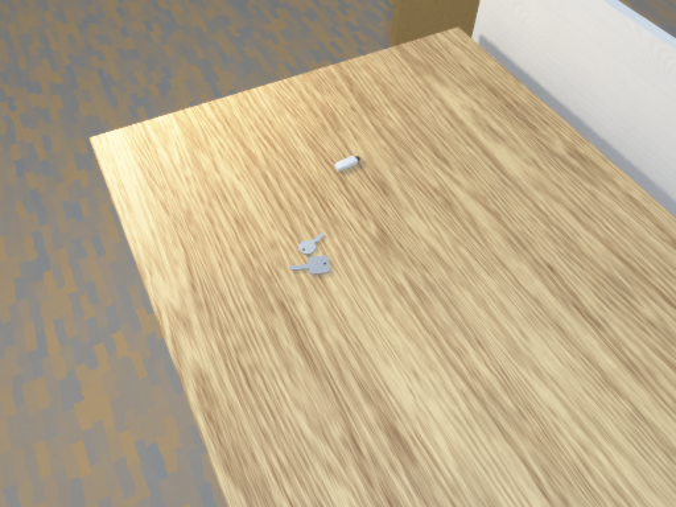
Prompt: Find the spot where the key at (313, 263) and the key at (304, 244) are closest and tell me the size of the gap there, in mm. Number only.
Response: 6

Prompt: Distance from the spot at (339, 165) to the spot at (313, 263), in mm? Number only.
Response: 171

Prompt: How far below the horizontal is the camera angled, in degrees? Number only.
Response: 54

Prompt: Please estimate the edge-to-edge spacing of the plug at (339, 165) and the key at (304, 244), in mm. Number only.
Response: 115

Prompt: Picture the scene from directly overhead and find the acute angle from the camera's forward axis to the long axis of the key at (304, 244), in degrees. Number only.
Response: 42

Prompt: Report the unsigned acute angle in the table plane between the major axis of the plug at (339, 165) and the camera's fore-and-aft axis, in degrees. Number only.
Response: 56

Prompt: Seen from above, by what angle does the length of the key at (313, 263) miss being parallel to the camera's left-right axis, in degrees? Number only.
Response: 7

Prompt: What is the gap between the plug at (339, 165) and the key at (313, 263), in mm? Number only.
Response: 151

